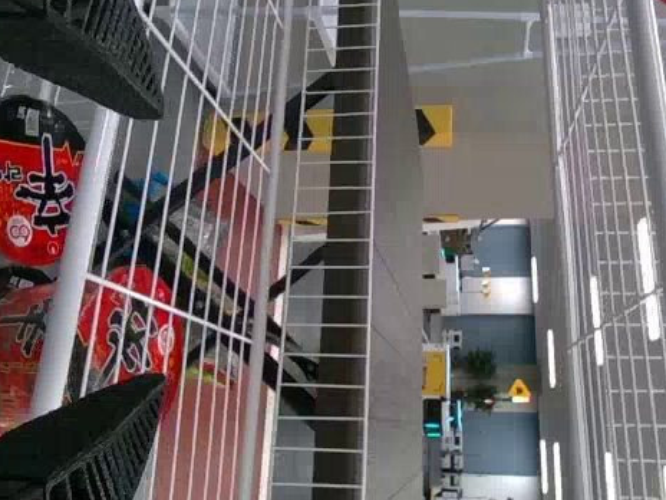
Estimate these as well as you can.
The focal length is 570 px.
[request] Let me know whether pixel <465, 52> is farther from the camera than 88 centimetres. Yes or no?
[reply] yes
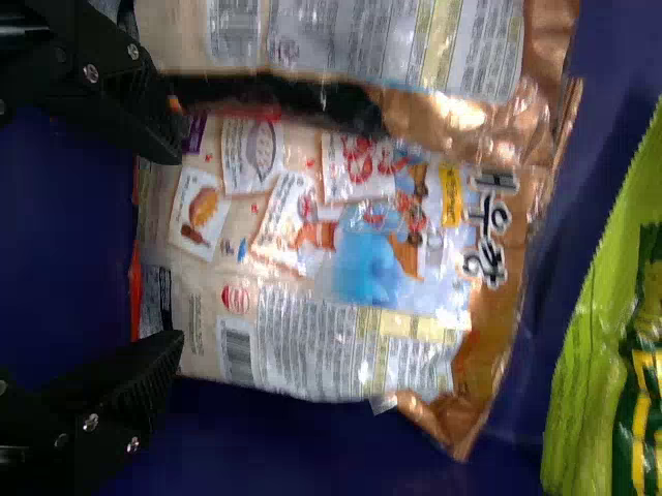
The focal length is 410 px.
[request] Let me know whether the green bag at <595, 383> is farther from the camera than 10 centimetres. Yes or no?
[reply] yes
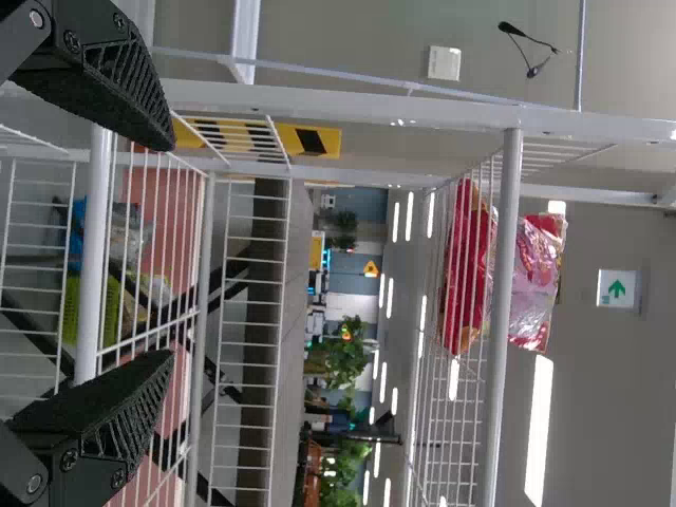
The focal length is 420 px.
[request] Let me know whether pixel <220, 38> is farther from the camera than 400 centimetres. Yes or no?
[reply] no
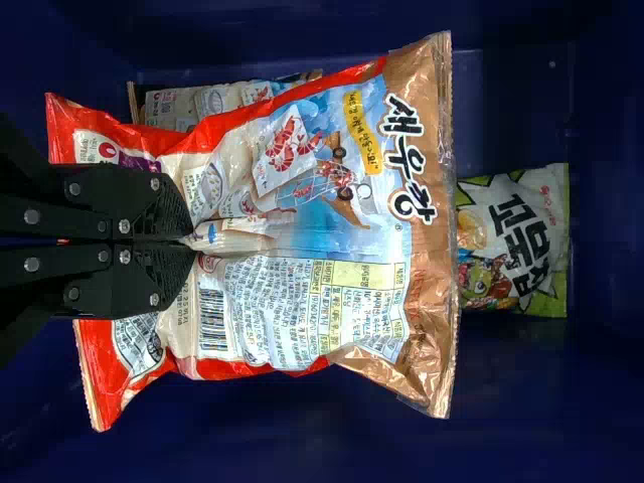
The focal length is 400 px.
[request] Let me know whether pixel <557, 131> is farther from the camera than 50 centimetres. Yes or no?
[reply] no
